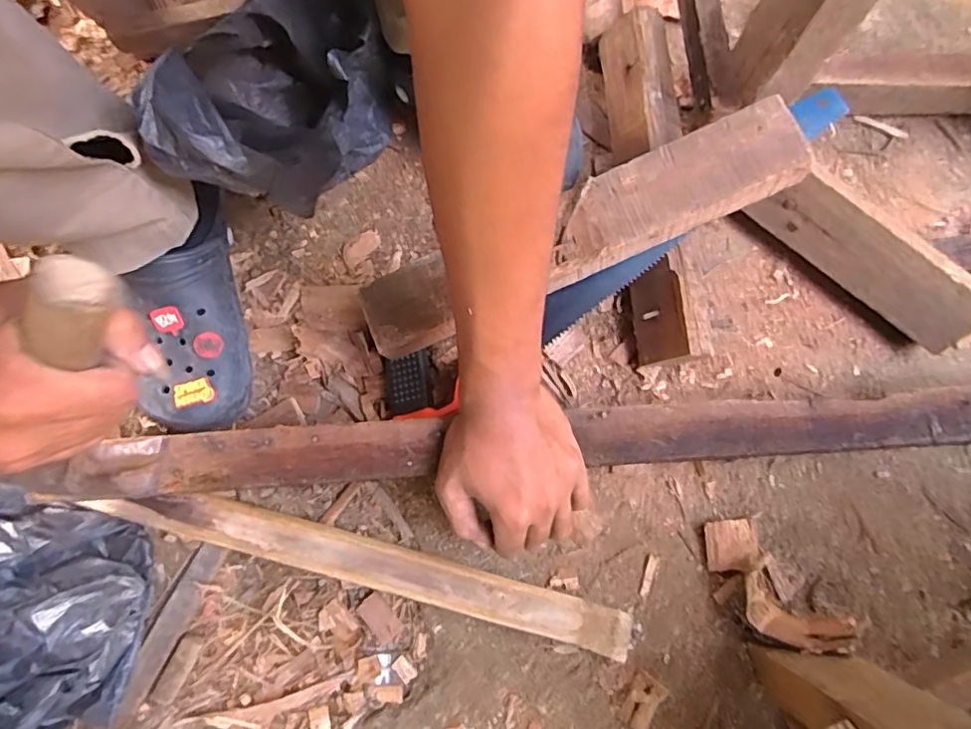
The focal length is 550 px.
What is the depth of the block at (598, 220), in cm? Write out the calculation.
Edges: (367, 328), (802, 132)
Actual size ≈ 37.4 cm
Apparent size = √((802 - 367)² + (328 - 132)²) = 477 px
Depth = focal length × actual size / apparent size = 550 × 37.4 / 477 = 43.1 cm
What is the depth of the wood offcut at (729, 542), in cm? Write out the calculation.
Edges: (704, 549), (762, 550)
Actual size ≈ 4.7 cm
Apparent size = √((762 - 704)² + (550 - 549)²) = 58 px
Depth = focal length × actual size / apparent size = 550 × 4.7 / 58 = 44.6 cm
